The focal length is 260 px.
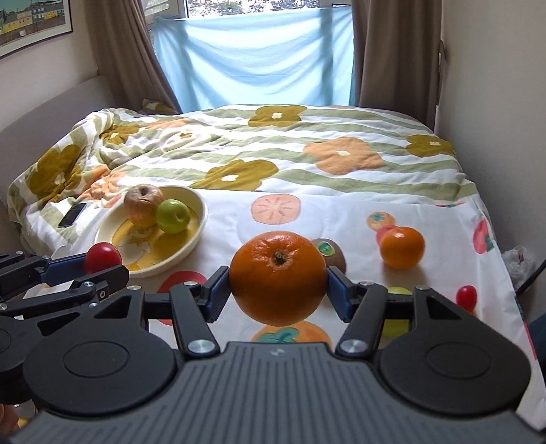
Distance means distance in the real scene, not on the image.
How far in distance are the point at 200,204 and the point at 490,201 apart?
1058 millimetres

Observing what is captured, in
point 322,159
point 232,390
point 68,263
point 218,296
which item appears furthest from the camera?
point 322,159

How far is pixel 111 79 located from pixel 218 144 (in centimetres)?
117.2

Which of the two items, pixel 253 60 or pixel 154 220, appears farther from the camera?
pixel 253 60

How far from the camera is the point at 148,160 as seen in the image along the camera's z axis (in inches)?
40.54

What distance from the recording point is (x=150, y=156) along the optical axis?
1.05m

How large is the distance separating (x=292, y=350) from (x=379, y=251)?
29.3 centimetres

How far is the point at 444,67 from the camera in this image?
0.98 metres

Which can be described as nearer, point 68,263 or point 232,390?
point 232,390

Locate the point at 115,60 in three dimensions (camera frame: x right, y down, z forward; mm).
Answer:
(-1094, -1098, 1287)

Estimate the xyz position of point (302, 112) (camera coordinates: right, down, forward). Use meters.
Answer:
(0.142, -0.533, 1.185)

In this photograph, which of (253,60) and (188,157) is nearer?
(188,157)

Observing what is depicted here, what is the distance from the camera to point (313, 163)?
0.86 meters

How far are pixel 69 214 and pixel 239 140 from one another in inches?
30.61

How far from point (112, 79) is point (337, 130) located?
158.0 cm

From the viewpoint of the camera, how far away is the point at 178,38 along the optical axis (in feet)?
4.33

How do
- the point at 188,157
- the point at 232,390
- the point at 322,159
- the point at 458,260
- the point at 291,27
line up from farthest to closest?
the point at 291,27 > the point at 188,157 > the point at 322,159 > the point at 458,260 > the point at 232,390

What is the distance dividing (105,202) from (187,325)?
97.3 centimetres

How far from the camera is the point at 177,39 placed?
1323mm

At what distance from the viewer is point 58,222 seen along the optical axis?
722 millimetres

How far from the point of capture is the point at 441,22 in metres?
0.86

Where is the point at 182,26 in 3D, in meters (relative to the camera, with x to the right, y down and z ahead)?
(-0.595, -1.259, 1.258)

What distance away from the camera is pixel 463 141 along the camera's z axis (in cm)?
94.9
